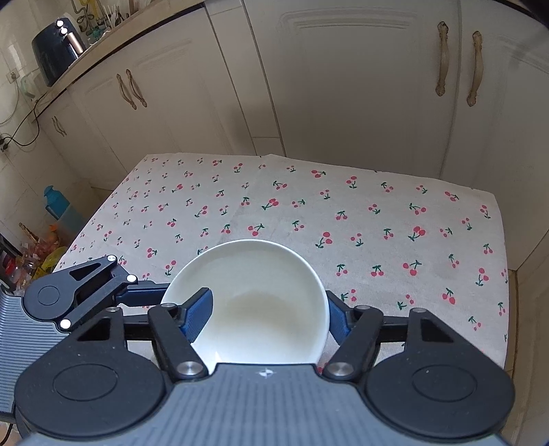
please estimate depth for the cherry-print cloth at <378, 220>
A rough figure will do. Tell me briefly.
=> Around 218 mm.
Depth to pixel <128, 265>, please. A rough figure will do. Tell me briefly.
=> Around 270 mm.
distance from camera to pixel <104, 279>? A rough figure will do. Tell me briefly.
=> The depth is 161 mm.
